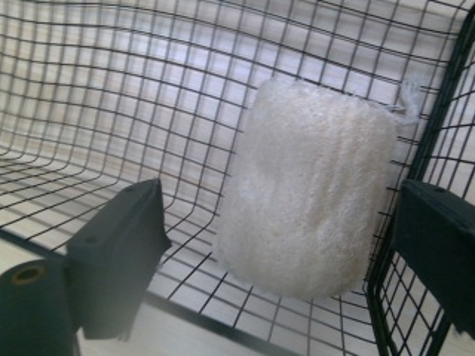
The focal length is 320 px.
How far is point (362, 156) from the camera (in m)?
0.115
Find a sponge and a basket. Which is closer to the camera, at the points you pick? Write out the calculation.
Sponge: pixel (305, 186), depth ≈ 11.5 cm
Basket: pixel (97, 92), depth ≈ 20.5 cm
Depths: 11.5 < 20.5
Closer: sponge
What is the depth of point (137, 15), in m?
0.192
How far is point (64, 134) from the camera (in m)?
0.215
